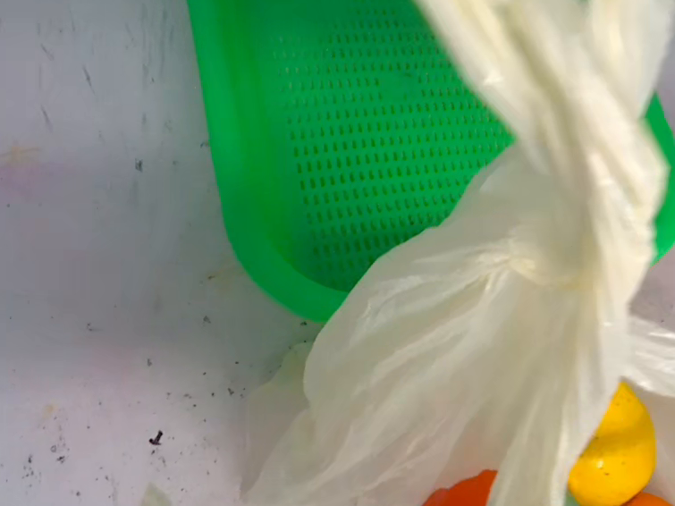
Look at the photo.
Say the depth of the spot at pixel (263, 335).
1. 10.7cm
2. 20.3cm
3. 5.6cm
4. 38.5cm
-> 4
Which lies at a shorter distance from the camera: the spot at pixel (45, 132) or the spot at pixel (70, 438)?
1. the spot at pixel (70, 438)
2. the spot at pixel (45, 132)
-> 1
In three-dimensional space, how far apart are the spot at pixel (263, 335) and the spot at pixel (6, 247)?
1. 15.0cm
2. 7.3cm
-> 1
how far is the spot at pixel (409, 187) from the spot at pixel (67, 244) in real life
1. 11.9cm
2. 21.0cm
3. 3.9cm
4. 6.8cm
-> 2
Is the spot at pixel (409, 187) less than 18cm away from where the picture was taken?
1. Yes
2. No
-> 2
